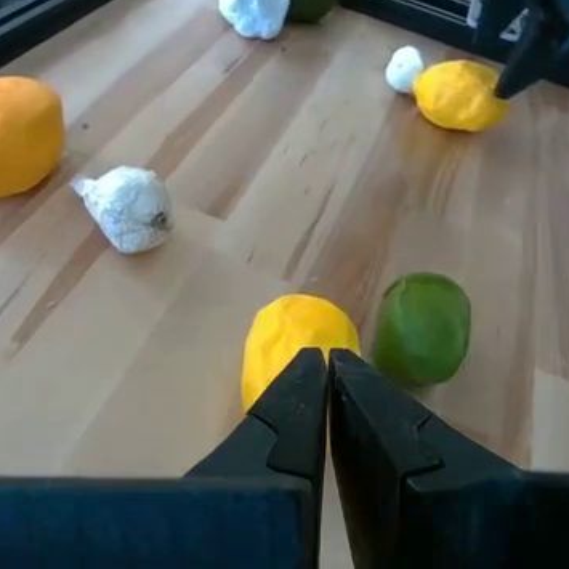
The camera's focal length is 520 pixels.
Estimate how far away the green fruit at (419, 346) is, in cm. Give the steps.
True span ≈ 5.0 cm
Edges: (412, 385), (433, 275)
Apparent span = √((433 - 412)² + (385 - 275)²) = 112 px
Depth = focal length × true span / apparent span = 520 × 5.0 / 112 = 23.2 cm
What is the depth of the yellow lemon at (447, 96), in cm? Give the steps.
True span ≈ 5.4 cm
Edges: (415, 96), (494, 96)
Apparent span = 494 - 415 = 79 px
Depth = focal length × true span / apparent span = 520 × 5.4 / 79 = 35.5 cm
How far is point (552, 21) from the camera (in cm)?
30.3
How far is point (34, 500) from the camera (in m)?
0.034
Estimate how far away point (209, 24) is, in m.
0.426
